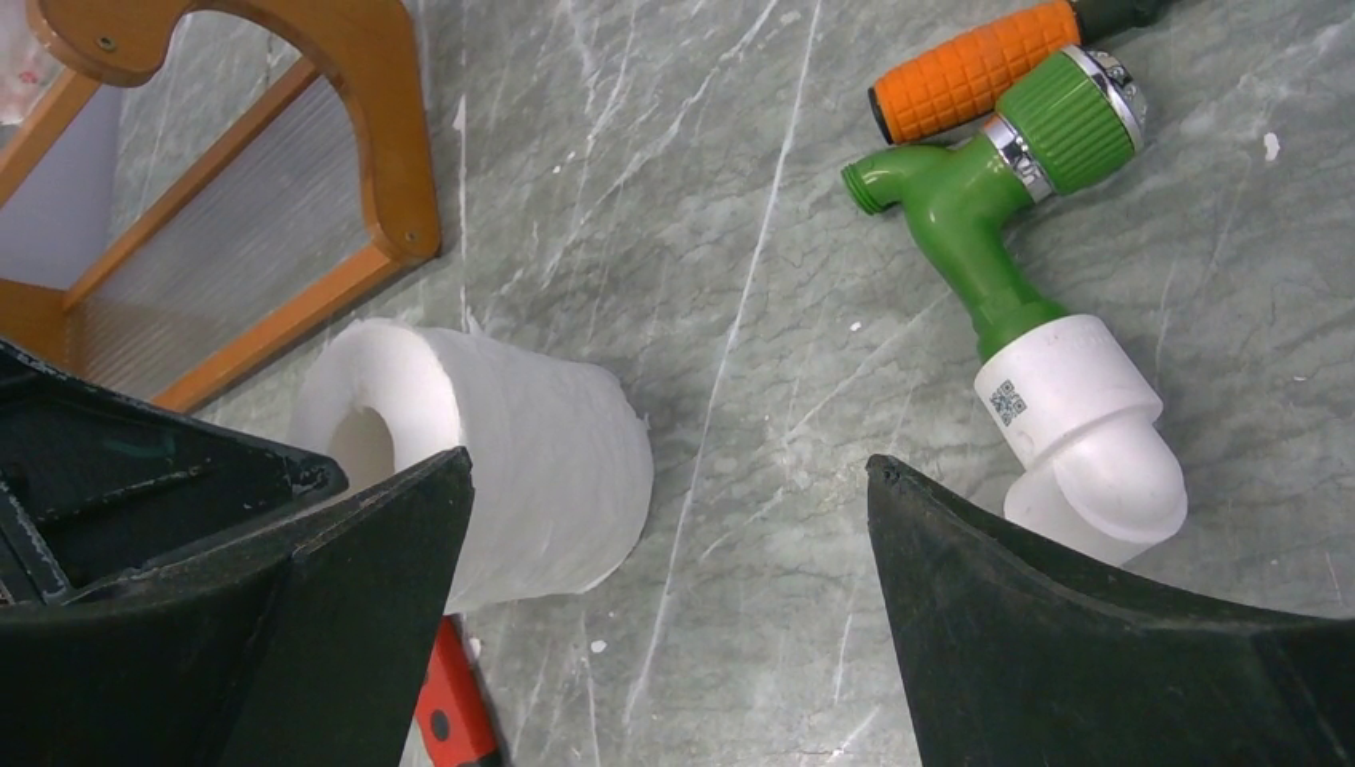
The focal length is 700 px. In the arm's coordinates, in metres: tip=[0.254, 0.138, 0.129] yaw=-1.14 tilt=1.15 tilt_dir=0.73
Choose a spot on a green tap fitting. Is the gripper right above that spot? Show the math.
Green tap fitting: at (991, 240)
Where the gripper would land: (860, 484)
Offset right in the image ≈ 0.054 m
Offset up in the image ≈ 0.071 m
Image right, in the arm's axes = (cos(yaw), sin(yaw)) = (cos(-1.14), sin(-1.14)) = (0.418, -0.909)
Image up, in the arm's axes = (-sin(yaw), cos(yaw)) = (0.909, 0.418)
Move = offset right * image right + offset up * image up = 0.054 * (0.418, -0.909) + 0.071 * (0.909, 0.418) = (0.087, -0.019) m
Goal = tip + move = (0.254, 0.138) + (0.087, -0.019) = (0.341, 0.119) m
Length of the move = sqrt(0.087^2 + (-0.019)^2) = 0.089 m
Lined up (within 0.02 m)? 0.089 >= 0.02, so no
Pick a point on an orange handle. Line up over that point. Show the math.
Orange handle: at (975, 72)
Where the gripper would land: (860, 484)
Offset right in the image ≈ 0.054 m
Offset up in the image ≈ 0.128 m
Image right, in the arm's axes = (cos(yaw), sin(yaw)) = (cos(-1.14), sin(-1.14)) = (0.418, -0.909)
Image up, in the arm's axes = (-sin(yaw), cos(yaw)) = (0.909, 0.418)
Move = offset right * image right + offset up * image up = 0.054 * (0.418, -0.909) + 0.128 * (0.909, 0.418) = (0.139, 0.004) m
Goal = tip + move = (0.254, 0.138) + (0.139, 0.004) = (0.393, 0.142) m
Length of the move = sqrt(0.139^2 + 0.004^2) = 0.139 m
Lined up already (within 0.02 m)? 0.139 >= 0.02, so no
